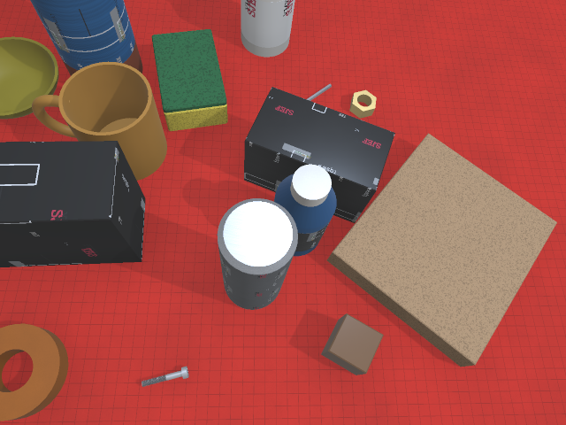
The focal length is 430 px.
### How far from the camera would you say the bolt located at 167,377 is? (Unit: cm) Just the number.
35.8

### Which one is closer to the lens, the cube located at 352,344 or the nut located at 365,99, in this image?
cube

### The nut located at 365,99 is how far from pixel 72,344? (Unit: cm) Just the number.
38.3

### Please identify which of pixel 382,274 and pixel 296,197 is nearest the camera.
pixel 296,197

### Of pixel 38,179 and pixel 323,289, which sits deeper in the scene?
pixel 323,289

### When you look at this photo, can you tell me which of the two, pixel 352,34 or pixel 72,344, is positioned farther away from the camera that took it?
pixel 352,34

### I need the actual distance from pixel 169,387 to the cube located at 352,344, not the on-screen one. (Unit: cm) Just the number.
15.7

